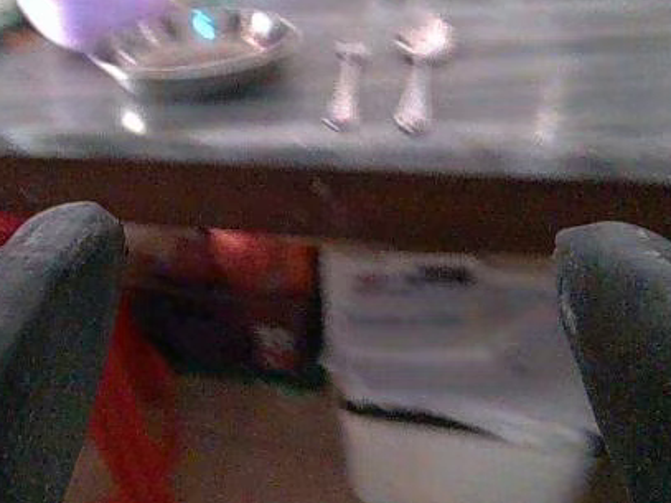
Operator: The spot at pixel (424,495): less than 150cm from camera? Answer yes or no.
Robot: yes
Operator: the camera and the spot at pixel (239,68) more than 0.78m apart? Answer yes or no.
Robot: no
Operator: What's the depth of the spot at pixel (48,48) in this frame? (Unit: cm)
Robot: 58.6cm
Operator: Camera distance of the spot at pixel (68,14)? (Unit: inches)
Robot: 20.0in
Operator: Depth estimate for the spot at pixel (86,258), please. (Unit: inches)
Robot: 3.3in
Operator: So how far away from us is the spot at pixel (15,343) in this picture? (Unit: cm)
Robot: 6.4cm
